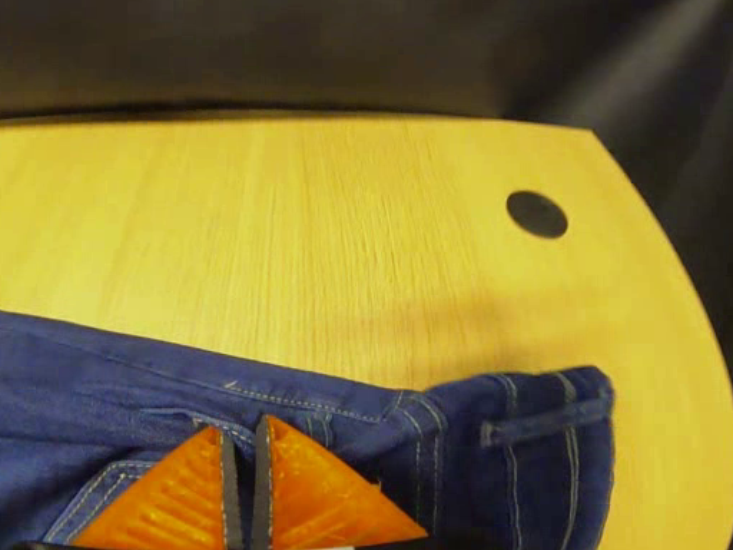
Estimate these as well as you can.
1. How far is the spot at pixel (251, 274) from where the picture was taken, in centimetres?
About 27.4 centimetres
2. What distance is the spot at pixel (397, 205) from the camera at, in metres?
About 0.343 metres
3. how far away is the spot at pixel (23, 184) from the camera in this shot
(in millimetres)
About 292 millimetres
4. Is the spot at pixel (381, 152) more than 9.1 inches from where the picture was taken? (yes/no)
Yes
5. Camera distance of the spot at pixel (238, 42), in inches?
About 12.7 inches
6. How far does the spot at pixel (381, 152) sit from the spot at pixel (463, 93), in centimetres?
About 11.8 centimetres
